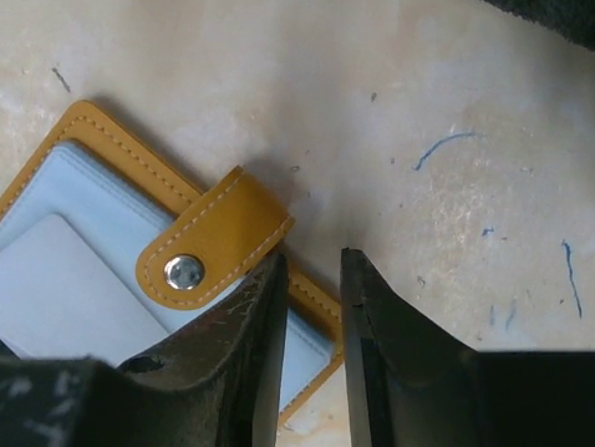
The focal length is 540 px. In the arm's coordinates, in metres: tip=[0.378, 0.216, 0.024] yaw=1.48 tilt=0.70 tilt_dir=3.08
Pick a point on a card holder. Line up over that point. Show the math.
Card holder: at (93, 179)
Spot straight below the gripper: (316, 253)
Gap right in the image ≈ -0.057 m
Gap up in the image ≈ 0.023 m
Image right, in the arm's axes = (cos(yaw), sin(yaw)) = (cos(1.48), sin(1.48)) = (0.091, 0.996)
Image up, in the arm's axes = (-sin(yaw), cos(yaw)) = (-0.996, 0.091)
Move = gap right × image right + gap up × image up = -0.057 × (0.091, 0.996) + 0.023 × (-0.996, 0.091) = (-0.028, -0.055) m
Goal = tip + move = (0.378, 0.216) + (-0.028, -0.055) = (0.350, 0.161) m
Length of the move = √((-0.028)² + (-0.055)²) = 0.062 m
Lined up before the move (within 0.02 m)? 0.062 ≥ 0.02, so no
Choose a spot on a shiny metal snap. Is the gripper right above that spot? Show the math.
Shiny metal snap: at (184, 270)
Spot straight below the gripper: (316, 253)
Gap right in the image ≈ -0.033 m
Gap up in the image ≈ 0.000 m
Image right, in the arm's axes = (cos(yaw), sin(yaw)) = (cos(1.48), sin(1.48)) = (0.091, 0.996)
Image up, in the arm's axes = (-sin(yaw), cos(yaw)) = (-0.996, 0.091)
Move = gap right × image right + gap up × image up = -0.033 × (0.091, 0.996) + 0.000 × (-0.996, 0.091) = (-0.003, -0.033) m
Goal = tip + move = (0.378, 0.216) + (-0.003, -0.033) = (0.375, 0.183) m
Length of the move = √((-0.003)² + (-0.033)²) = 0.033 m
Lined up (within 0.02 m)? 0.033 ≥ 0.02, so no
